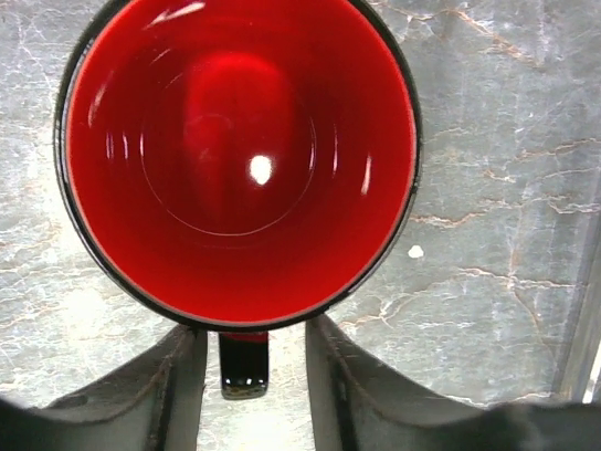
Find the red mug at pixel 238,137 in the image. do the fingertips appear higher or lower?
Lower.
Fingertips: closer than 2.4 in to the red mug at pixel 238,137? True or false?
False.
